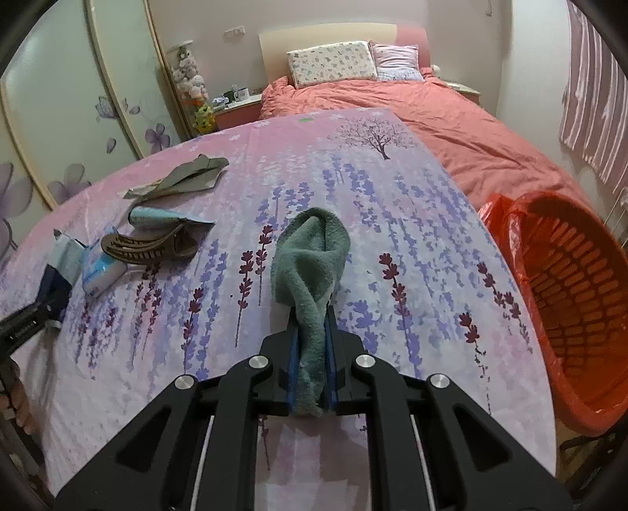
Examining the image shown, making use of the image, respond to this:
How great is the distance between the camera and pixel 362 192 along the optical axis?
0.200 m

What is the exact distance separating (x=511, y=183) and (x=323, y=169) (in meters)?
0.756

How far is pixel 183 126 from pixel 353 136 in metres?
2.315

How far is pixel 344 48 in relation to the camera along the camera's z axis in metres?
1.410

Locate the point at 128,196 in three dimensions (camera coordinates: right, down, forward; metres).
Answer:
(-0.224, -0.071, 0.222)

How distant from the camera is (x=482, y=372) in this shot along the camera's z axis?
0.096 metres

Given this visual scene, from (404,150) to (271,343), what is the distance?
247 mm

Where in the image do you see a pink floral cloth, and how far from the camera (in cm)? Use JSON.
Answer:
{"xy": [393, 219], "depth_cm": 17.4}

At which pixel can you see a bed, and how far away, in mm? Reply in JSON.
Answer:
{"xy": [451, 118], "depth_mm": 976}

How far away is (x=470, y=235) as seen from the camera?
0.156 meters

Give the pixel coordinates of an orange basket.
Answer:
[569,299]

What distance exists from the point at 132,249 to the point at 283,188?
0.492 ft

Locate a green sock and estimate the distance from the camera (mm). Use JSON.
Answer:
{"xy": [310, 267], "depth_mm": 110}

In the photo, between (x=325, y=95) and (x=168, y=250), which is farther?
(x=325, y=95)

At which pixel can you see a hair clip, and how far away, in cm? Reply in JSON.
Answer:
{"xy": [145, 246], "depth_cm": 16.9}

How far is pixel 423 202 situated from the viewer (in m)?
0.183

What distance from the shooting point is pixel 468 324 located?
0.379 feet

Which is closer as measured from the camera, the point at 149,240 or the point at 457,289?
the point at 457,289

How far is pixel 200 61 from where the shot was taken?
1.439m

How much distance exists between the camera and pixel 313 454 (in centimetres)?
8.6

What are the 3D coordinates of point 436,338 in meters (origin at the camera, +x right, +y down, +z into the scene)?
(0.067, 0.045, 0.115)

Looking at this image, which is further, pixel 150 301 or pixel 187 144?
pixel 187 144
